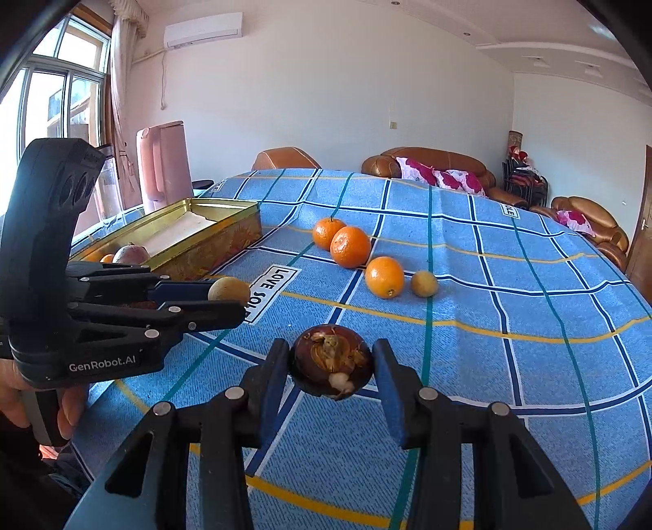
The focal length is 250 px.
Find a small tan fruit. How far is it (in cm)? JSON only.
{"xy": [424, 284], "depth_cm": 22.4}
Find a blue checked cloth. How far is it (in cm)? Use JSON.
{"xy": [533, 323], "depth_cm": 18.5}
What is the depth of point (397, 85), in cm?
220.3
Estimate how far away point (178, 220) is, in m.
0.40
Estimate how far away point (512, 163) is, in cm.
272.1
